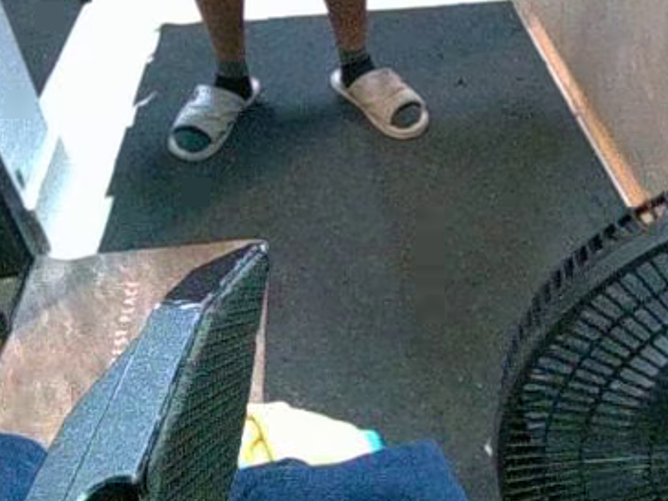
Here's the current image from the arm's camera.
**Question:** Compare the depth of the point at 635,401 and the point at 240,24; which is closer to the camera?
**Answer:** the point at 635,401

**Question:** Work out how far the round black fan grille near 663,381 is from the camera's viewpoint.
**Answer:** 15 inches

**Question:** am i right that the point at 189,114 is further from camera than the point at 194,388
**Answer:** yes

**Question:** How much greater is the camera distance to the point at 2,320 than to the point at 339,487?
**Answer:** 30 inches

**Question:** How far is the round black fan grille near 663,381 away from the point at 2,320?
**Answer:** 38 inches

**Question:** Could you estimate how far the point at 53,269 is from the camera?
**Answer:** 46 inches

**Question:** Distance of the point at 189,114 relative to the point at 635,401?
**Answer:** 42 inches

